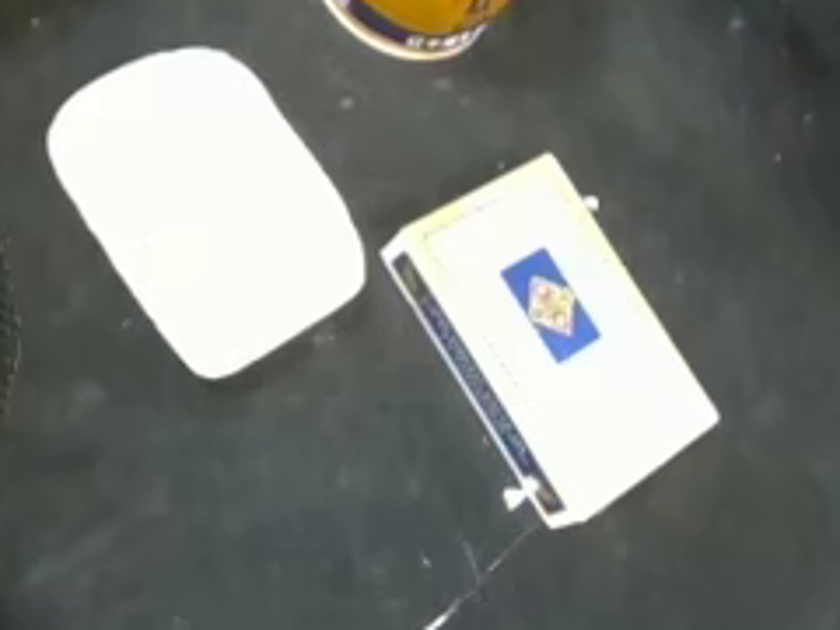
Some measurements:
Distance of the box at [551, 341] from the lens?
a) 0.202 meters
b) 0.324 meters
b

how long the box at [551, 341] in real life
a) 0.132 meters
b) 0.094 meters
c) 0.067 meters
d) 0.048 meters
b

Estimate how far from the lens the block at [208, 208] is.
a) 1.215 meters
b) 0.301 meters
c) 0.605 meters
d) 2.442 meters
b

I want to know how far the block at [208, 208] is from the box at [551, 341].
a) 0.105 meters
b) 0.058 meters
a

